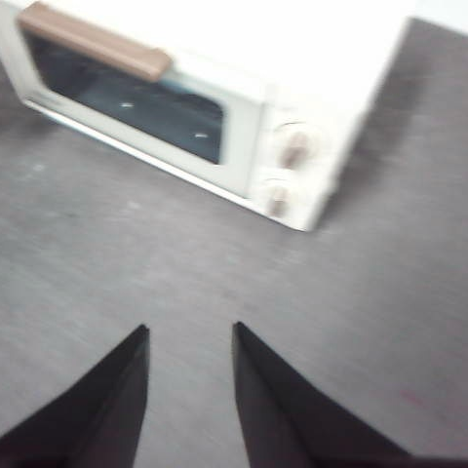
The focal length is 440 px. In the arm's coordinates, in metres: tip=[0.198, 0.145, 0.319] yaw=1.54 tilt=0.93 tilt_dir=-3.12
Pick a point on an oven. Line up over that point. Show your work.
Oven: at (191, 107)
Where the gripper would land: (207, 454)
Gap right in the picture ~ -0.009 m
Gap up in the picture ~ 0.267 m
Picture right, in the arm's axes = (cos(yaw), sin(yaw)) = (cos(1.54), sin(1.54)) = (0.031, 1.000)
Picture up, in the arm's axes = (-sin(yaw), cos(yaw)) = (-1.000, 0.031)
Move = gap right * picture right + gap up * picture up = -0.009 * (0.031, 1.000) + 0.267 * (-1.000, 0.031) = (-0.267, -0.001) m
Goal = tip + move = (0.198, 0.145) + (-0.267, -0.001) = (-0.069, 0.144) m
Length of the move = sqrt((-0.267)**2 + (-0.001)**2) = 0.267 m
Lined up already (within 0.02 m)? 0.267 >= 0.02, so no
